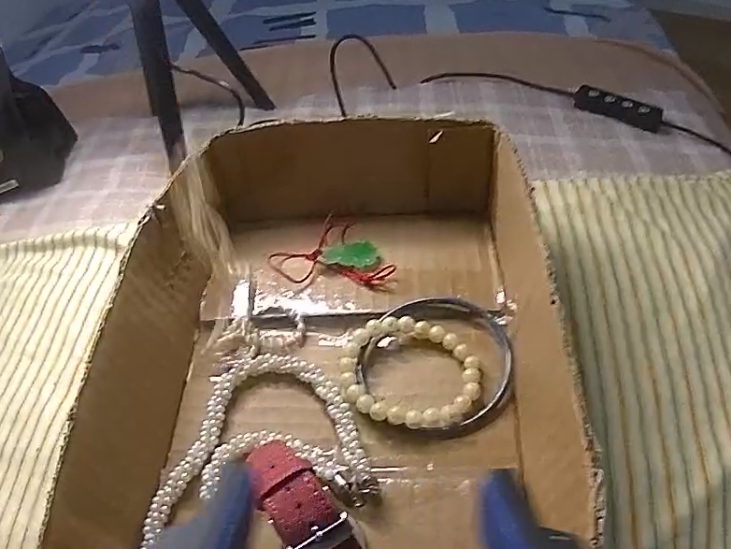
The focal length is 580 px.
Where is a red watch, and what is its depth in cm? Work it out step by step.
Position in the image: (317, 534)
Opposite edges: (283, 542), (343, 509)
Size in pixels = sqrt((343 - 283)^2 + (542 - 509)^2) = 68 px
Real size: about 2.0 cm
Depth = focal length * real size / size in pixels = 580 * 2.0 / 68 = 17.1 cm
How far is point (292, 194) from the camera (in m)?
0.323
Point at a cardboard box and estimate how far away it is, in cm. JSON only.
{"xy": [441, 196], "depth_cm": 31.8}
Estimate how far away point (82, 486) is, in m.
0.187
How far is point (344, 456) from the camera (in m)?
0.231
